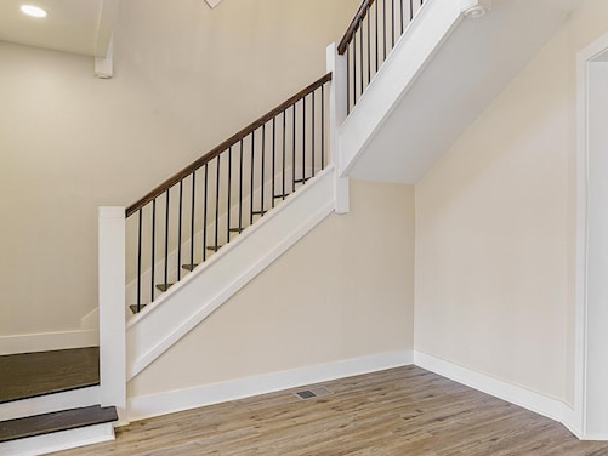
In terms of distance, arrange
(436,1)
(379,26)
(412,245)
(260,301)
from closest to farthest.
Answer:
1. (436,1)
2. (260,301)
3. (412,245)
4. (379,26)

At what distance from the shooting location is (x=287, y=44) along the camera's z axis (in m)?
4.91

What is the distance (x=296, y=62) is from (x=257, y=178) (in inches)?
56.2

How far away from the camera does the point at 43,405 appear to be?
2.77 metres

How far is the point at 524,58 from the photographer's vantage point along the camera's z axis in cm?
319

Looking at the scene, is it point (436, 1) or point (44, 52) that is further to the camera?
point (44, 52)

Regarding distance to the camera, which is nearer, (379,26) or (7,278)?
(7,278)

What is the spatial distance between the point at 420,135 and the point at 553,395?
217 cm

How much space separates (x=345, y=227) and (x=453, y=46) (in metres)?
1.67

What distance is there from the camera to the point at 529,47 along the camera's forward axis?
10.2 ft

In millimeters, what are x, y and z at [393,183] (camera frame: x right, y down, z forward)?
(854, -419, 4187)

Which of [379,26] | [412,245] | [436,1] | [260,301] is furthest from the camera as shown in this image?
[379,26]

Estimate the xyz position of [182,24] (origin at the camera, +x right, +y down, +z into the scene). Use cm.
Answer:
(-117, -196, 429)

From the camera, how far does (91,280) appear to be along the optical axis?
3879mm

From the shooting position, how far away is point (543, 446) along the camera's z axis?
8.61ft

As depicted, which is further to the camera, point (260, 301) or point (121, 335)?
point (260, 301)

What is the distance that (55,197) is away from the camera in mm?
3751

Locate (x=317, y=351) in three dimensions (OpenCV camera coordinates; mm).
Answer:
(116, 1058, 3775)

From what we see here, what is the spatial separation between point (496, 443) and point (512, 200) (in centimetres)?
171

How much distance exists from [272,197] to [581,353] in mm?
2891

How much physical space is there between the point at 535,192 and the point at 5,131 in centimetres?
411

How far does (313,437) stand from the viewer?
2.76 metres

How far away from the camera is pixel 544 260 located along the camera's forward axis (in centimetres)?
311
